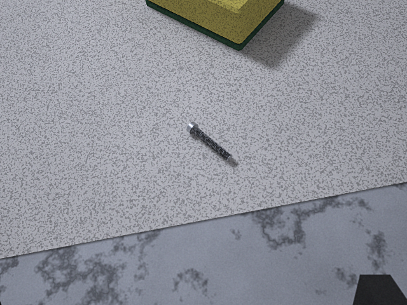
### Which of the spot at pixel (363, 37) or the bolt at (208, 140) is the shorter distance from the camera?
bolt at (208, 140)

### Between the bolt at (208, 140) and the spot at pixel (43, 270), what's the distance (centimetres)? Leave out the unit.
12.0

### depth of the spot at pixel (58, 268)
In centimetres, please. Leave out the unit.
18.2

